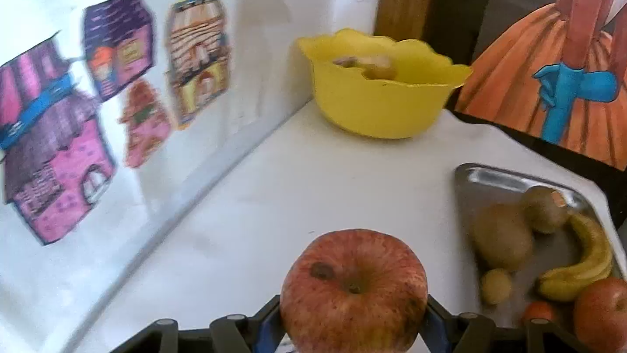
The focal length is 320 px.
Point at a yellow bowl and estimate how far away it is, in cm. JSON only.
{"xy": [381, 104], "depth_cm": 32.6}
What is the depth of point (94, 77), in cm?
12.6
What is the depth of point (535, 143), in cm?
72.9
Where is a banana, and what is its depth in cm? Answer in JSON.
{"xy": [582, 266], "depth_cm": 24.7}
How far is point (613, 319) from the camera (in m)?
0.183
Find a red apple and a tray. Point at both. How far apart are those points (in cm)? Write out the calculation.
Red apple: pixel (353, 303), depth ~ 11.0 cm
Tray: pixel (477, 178), depth ~ 36.1 cm
Offset in the image plane ~ 16.9 cm
Depth offset = 36.1 - 11.0 = 25.1 cm
Distance = sqrt(offset in the image plane**2 + depth offset**2) = sqrt(16.9**2 + 25.1**2) = 30.3 cm
